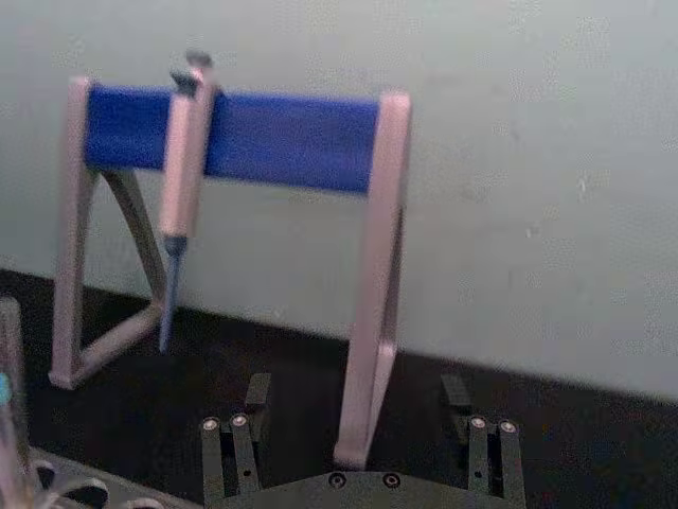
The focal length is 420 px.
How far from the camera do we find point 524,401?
405 mm

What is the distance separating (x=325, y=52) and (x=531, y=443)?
40.0 cm

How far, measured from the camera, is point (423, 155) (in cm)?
40.5

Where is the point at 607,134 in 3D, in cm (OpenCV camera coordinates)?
(23.5, -10.5, 35.9)

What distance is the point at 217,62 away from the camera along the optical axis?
42.8 cm

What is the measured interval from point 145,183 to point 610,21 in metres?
0.49

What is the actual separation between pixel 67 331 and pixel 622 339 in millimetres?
535

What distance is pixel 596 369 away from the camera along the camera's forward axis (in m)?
0.43

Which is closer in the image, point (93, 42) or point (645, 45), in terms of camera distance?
point (645, 45)

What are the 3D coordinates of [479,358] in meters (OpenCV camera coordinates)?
(0.158, 0.115, 0.461)

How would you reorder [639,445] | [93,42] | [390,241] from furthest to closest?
[93,42], [639,445], [390,241]

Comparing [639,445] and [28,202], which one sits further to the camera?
[28,202]

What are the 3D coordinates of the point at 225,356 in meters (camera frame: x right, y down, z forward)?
(-0.120, 0.110, 0.450)

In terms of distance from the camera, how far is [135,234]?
18.07 inches

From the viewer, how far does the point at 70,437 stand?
1.105ft

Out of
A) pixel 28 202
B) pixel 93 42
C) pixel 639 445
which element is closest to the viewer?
pixel 639 445

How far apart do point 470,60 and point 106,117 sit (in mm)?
322

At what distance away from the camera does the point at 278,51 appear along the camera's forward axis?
40.8 centimetres

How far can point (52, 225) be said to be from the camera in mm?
569

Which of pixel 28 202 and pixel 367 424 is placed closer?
pixel 367 424

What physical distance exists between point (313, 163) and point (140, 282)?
37.0cm

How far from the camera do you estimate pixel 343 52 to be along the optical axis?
1.288 ft

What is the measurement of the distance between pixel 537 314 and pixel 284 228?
28.6 cm
